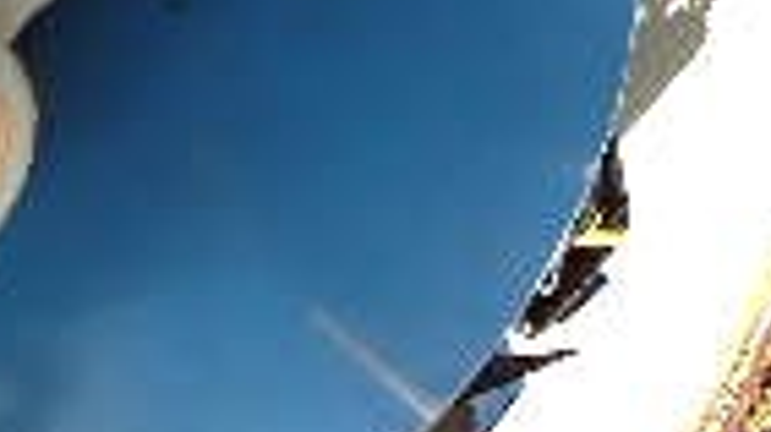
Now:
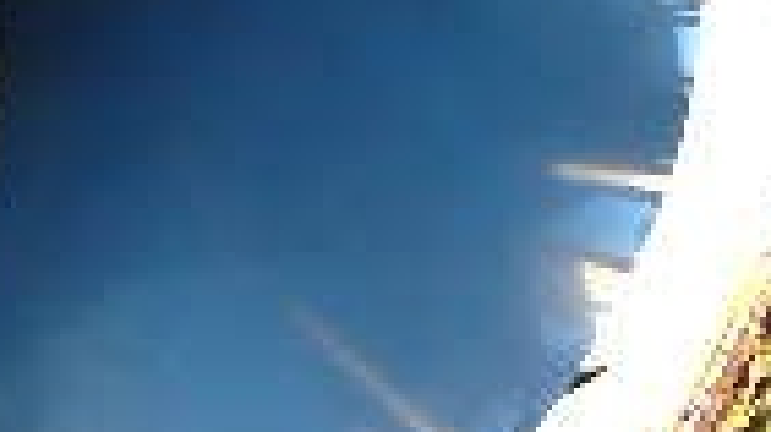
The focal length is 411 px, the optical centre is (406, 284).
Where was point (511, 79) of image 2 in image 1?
[398, 80]
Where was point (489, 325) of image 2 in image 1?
[398, 286]
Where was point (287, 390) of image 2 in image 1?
[215, 326]
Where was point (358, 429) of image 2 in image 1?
[278, 365]
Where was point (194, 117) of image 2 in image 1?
[141, 131]
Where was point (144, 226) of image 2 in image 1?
[111, 203]
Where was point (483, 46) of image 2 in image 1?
[368, 57]
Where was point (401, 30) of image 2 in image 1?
[291, 54]
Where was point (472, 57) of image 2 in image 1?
[358, 67]
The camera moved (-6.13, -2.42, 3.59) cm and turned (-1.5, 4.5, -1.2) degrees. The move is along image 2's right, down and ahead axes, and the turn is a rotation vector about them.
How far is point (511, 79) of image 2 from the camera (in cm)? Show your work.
In image 1: (398, 80)
Lens distortion: too large to triangulate
Depth ~ 15.9 cm
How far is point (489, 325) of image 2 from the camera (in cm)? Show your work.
In image 1: (398, 286)
Lens distortion: small
With the camera's turn undone = (398, 286) rotated by (1.5, -4.5, 1.2) degrees = (366, 275)
Disparity in x = 366 - 489 = -123 px
Pixels from centre = 366 - 406 = -40 px
Depth = (focal length * move right - pixels from centre * move ahead) / disparity = (411 * (-6.13) - (-40) * 3.59) / (-123) = (-2519.43 - (-143.6)) / (-123) = -2375.83 / (-123) = 19.3 cm
